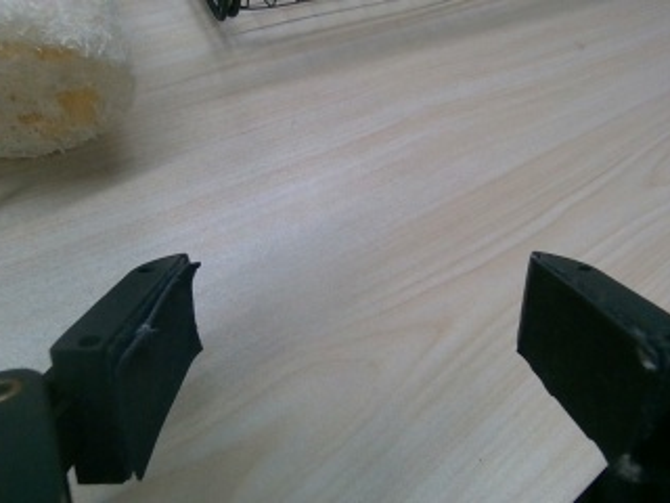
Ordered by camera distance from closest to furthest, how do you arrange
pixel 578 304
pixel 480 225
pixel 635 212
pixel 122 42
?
pixel 578 304 < pixel 122 42 < pixel 480 225 < pixel 635 212

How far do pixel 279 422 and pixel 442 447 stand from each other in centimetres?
5.4

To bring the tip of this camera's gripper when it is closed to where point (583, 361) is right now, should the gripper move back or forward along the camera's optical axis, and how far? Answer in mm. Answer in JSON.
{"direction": "back", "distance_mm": 33}

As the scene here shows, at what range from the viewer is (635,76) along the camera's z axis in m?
0.257

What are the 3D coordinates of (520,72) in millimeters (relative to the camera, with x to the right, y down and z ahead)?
(90, -88, 226)

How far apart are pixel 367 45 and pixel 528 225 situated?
10.3 cm

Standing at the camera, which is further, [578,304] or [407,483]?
[407,483]

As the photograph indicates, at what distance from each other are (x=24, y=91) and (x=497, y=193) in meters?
0.168

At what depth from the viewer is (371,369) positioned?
5.84 inches

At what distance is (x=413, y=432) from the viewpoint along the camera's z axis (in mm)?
146

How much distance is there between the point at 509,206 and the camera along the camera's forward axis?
0.192 meters

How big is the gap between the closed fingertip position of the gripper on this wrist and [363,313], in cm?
4.3

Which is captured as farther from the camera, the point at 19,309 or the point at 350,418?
the point at 350,418

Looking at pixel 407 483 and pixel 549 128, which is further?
pixel 549 128

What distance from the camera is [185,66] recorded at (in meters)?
0.164

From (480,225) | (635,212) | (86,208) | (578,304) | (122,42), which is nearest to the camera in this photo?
(578,304)

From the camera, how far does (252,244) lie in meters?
0.149

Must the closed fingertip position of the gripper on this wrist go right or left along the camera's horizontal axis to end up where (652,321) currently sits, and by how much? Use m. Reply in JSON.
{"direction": "right", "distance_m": 0.045}

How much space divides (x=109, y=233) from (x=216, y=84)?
6.9cm

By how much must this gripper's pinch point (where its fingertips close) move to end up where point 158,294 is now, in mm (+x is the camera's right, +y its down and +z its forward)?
(-36, 0, -33)

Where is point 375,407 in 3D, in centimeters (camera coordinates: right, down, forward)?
(1.3, 4.9, 14.4)

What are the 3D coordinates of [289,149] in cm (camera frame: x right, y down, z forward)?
(-1.7, -3.7, 16.6)

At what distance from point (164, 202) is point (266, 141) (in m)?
0.044

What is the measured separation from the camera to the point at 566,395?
0.282ft

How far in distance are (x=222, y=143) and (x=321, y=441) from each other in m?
0.103

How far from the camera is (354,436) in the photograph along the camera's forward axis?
139 mm

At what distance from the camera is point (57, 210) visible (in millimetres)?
132
